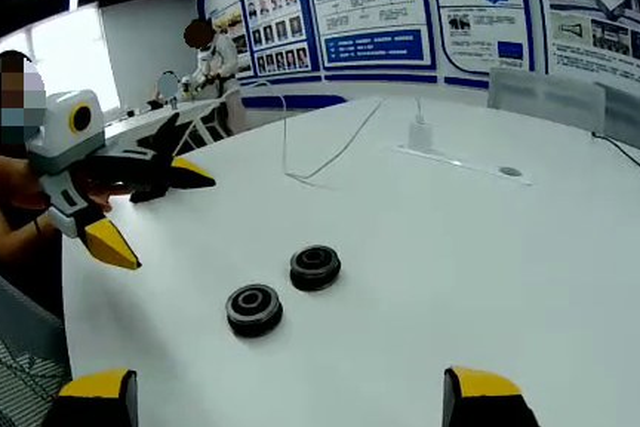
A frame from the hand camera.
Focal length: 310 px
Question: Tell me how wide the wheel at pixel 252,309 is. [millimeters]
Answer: Around 41 millimeters.

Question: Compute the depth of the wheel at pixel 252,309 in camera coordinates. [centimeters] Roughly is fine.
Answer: Around 23 centimeters.

